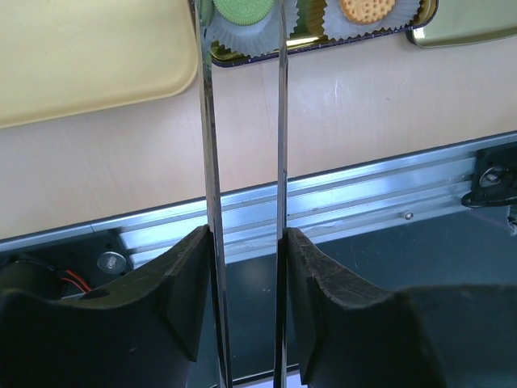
If this camera image were flipped horizontally once, which side of the gold lid at (468, 32) would the white paper cup at (242, 39) be on: left or right?
right
Suppose the picture is reflected across a vertical line. Would the white paper cup at (242, 39) then sit to the left or right of the gold lid at (468, 32)?
right
Suppose someone pokes the yellow tray at (89, 56) so it slides left in the picture; does it go toward the centre or away from the centre of the frame?
away from the centre
